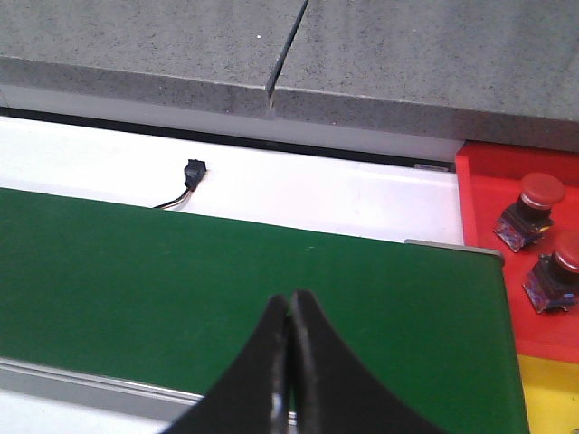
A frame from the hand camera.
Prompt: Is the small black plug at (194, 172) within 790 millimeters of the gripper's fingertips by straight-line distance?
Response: Yes.

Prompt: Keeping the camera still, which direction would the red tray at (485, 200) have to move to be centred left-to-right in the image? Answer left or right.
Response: Left.

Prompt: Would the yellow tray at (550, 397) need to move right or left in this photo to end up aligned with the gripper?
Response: Left.

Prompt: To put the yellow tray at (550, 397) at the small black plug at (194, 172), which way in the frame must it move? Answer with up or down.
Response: Up.

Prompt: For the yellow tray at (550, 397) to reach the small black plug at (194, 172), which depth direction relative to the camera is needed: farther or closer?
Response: Farther.

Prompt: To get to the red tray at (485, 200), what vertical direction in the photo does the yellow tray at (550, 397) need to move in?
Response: Up.

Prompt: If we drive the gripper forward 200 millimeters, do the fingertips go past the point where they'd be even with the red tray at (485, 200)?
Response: No.

